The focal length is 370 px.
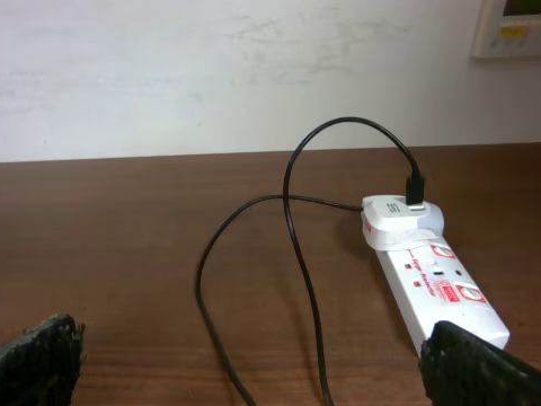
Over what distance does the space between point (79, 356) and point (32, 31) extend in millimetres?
589

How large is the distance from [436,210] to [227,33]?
38.1 centimetres

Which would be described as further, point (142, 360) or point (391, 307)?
point (391, 307)

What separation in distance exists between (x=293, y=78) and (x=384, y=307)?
0.38 m

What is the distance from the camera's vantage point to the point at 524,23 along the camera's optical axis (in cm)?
52.7

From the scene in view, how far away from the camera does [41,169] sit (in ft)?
1.91

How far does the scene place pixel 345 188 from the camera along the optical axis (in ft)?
1.67

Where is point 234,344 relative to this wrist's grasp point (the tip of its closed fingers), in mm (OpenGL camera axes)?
(-25, -78, -196)

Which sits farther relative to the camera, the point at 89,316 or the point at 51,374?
the point at 89,316

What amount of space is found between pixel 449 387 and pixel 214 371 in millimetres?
218

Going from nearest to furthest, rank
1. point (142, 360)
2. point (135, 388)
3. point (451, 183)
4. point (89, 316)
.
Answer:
point (135, 388), point (142, 360), point (89, 316), point (451, 183)

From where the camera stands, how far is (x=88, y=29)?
51.6 cm

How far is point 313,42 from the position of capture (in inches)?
21.33

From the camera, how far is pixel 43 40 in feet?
1.70

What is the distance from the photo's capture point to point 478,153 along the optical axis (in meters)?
0.60

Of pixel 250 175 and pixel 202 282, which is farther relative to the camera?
pixel 250 175

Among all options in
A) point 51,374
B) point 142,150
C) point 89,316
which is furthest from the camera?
point 142,150

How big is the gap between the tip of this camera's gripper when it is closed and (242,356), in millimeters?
205

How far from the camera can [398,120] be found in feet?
2.00

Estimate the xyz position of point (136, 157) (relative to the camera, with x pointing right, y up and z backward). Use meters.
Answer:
(-0.229, 0.078, -0.619)

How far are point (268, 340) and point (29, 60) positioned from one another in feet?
1.77

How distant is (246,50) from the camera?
54.2 centimetres

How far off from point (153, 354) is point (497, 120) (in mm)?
627

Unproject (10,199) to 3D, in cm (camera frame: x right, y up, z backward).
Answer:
(-37.1, 0.6, -50.4)

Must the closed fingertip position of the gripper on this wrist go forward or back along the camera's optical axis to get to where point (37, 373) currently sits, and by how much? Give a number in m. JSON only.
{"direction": "back", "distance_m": 0.019}

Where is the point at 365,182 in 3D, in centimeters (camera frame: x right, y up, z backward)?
(13.5, 3.0, -52.5)

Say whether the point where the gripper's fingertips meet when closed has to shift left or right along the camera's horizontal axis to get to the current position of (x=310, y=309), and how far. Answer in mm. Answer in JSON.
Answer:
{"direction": "right", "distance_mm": 39}
